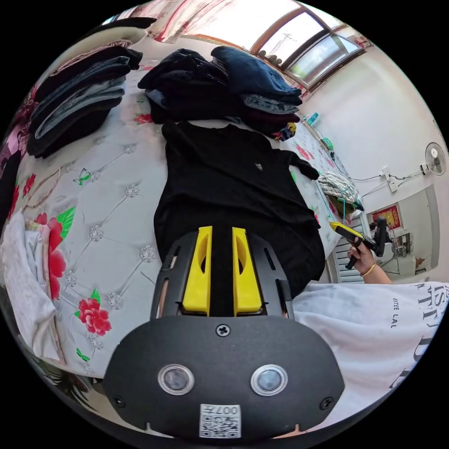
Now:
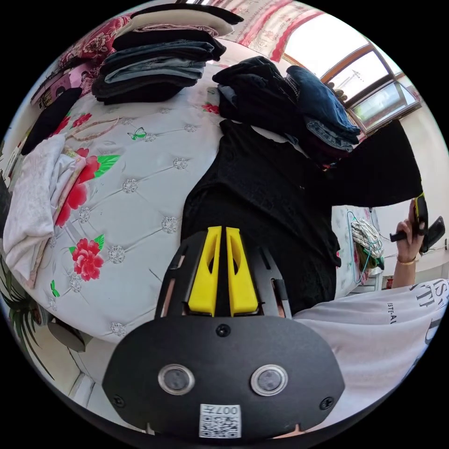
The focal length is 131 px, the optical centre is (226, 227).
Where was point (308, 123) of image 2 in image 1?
[246, 99]
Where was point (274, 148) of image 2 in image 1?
[218, 136]
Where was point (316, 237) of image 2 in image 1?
[286, 207]
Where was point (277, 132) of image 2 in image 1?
[216, 118]
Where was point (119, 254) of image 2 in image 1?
[117, 300]
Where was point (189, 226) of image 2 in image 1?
[164, 248]
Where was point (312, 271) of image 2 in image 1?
[293, 238]
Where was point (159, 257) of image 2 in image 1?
[151, 287]
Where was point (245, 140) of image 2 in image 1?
[187, 140]
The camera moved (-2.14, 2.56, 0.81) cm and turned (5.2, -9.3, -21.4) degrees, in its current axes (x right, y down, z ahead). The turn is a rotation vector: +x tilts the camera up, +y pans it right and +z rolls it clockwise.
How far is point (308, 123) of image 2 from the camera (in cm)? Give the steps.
Same point in image 1: (246, 99)
Lens distortion: too large to triangulate
Depth ≈ 35.0 cm
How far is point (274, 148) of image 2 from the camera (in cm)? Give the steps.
Same point in image 1: (218, 136)
Lens distortion: too large to triangulate
Depth ≈ 41.0 cm
